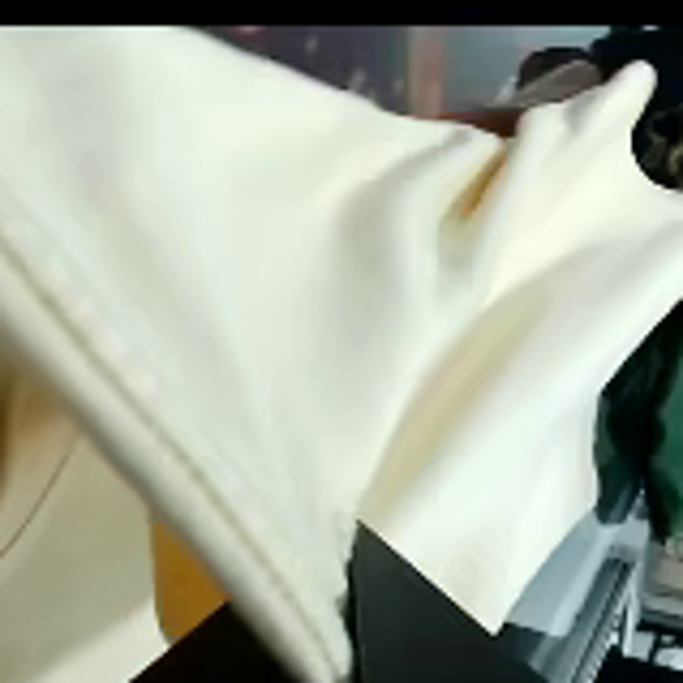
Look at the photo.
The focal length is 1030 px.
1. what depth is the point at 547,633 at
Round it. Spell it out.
Seventy-seven centimetres.
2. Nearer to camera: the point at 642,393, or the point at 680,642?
The point at 642,393.
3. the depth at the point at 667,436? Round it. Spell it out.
Ninety-five centimetres.
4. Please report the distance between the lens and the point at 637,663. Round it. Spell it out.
Eighty-eight centimetres.
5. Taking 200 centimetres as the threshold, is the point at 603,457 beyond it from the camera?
No.
